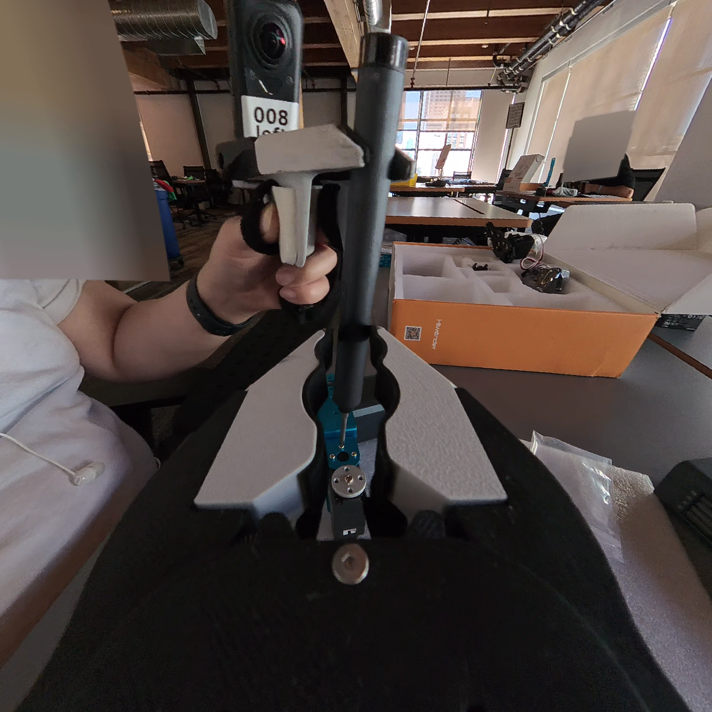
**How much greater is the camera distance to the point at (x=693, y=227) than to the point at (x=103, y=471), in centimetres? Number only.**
31.8

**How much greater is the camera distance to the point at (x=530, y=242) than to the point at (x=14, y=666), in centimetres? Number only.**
40.0

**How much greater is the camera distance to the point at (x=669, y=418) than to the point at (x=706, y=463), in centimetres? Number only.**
9.6

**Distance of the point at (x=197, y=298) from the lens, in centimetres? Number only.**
26.7

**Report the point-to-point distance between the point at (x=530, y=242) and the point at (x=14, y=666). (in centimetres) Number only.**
72.4

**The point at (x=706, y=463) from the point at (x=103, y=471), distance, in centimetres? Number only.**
44.5

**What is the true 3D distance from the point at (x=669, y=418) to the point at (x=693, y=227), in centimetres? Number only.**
49.2

